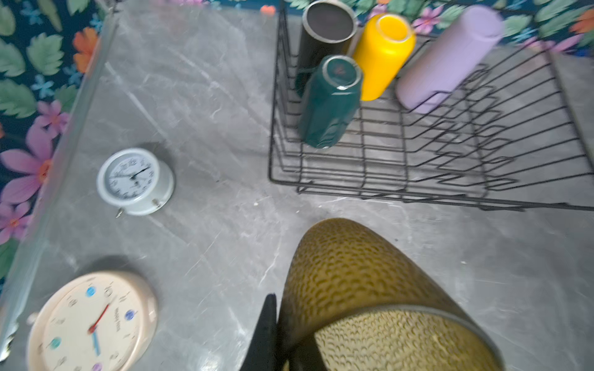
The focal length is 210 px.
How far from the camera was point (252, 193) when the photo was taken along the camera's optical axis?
0.346 m

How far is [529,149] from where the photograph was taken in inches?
16.55

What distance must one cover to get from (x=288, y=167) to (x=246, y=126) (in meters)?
0.105

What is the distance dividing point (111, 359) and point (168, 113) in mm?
340

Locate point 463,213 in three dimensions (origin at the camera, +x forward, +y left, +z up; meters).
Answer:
(0.369, -0.318, -0.043)

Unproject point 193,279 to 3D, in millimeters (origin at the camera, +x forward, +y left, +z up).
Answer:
(303, 134, -126)

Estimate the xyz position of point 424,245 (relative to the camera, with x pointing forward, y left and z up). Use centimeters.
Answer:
(34.8, -23.6, -9.0)

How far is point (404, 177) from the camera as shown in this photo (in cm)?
37.7

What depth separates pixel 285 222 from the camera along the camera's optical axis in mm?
338

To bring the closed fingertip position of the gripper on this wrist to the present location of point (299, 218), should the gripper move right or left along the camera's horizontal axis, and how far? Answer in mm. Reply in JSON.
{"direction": "right", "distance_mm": 25}

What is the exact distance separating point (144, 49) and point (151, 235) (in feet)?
1.123

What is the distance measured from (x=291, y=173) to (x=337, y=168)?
84 mm

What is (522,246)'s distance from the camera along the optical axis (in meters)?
0.362

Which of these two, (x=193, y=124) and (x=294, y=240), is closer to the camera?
(x=294, y=240)

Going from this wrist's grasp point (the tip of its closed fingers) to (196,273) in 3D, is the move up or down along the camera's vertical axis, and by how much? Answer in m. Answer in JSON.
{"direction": "down", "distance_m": 0.068}

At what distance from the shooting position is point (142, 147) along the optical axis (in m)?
0.351

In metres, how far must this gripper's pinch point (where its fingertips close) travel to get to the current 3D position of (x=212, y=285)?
0.249

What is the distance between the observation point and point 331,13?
0.997 ft

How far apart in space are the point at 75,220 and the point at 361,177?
0.459 meters

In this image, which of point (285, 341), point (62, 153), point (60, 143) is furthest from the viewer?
point (60, 143)

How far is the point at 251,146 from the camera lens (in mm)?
368

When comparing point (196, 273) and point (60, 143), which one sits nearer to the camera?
point (196, 273)

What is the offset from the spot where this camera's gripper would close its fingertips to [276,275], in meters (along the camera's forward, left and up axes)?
(0.221, 0.012, -0.073)

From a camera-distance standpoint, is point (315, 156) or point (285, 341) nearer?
point (285, 341)

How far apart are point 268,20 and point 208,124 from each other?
10.63 inches

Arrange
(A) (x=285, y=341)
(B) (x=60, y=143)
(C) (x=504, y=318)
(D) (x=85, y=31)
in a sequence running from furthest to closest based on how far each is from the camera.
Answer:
1. (D) (x=85, y=31)
2. (B) (x=60, y=143)
3. (C) (x=504, y=318)
4. (A) (x=285, y=341)

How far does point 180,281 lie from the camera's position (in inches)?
11.86
